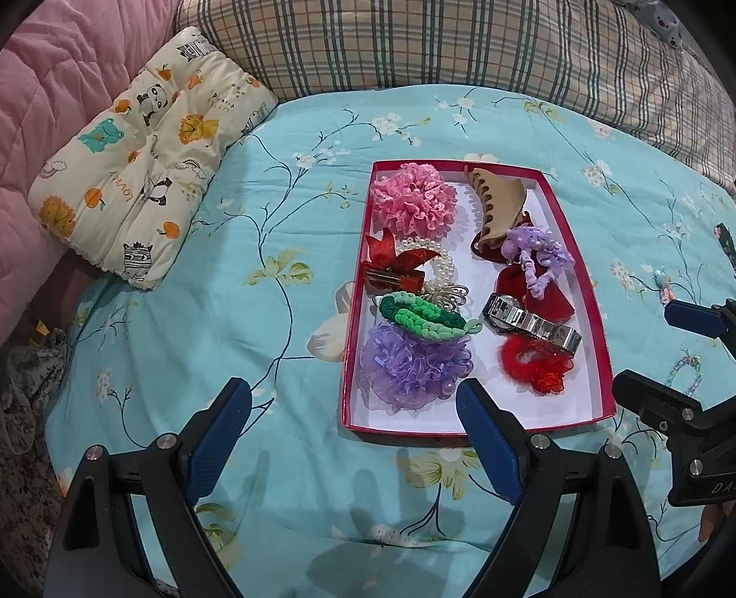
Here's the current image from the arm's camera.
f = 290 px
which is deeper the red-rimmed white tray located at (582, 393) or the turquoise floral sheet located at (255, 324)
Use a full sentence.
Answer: Depth comparison of the red-rimmed white tray located at (582, 393) and the turquoise floral sheet located at (255, 324): the farther is the turquoise floral sheet.
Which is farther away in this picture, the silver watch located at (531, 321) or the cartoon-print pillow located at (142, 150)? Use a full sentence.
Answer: Measured from the camera, the farther of the silver watch located at (531, 321) and the cartoon-print pillow located at (142, 150) is the cartoon-print pillow.
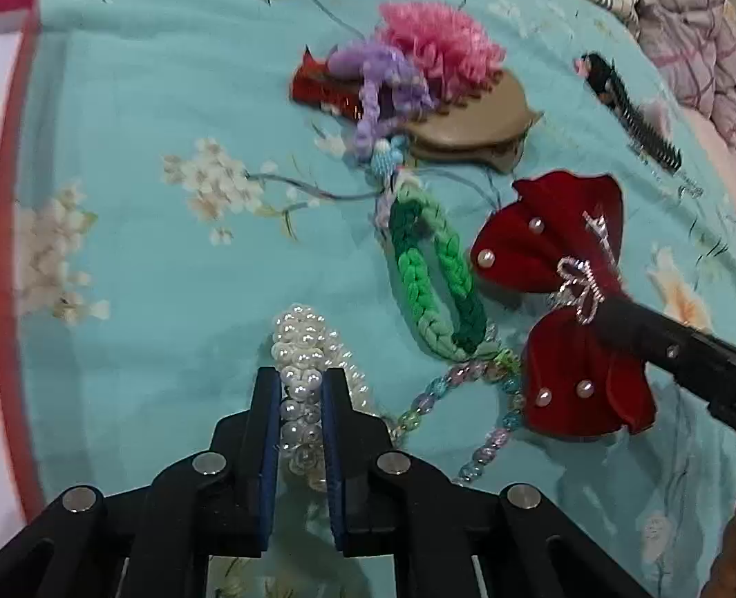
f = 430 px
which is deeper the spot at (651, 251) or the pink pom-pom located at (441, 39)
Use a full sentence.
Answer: Depth comparison of the spot at (651, 251) and the pink pom-pom located at (441, 39): the farther is the spot at (651, 251).
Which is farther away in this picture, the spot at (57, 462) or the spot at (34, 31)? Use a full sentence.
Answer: Measured from the camera, the farther of the spot at (57, 462) and the spot at (34, 31) is the spot at (34, 31).
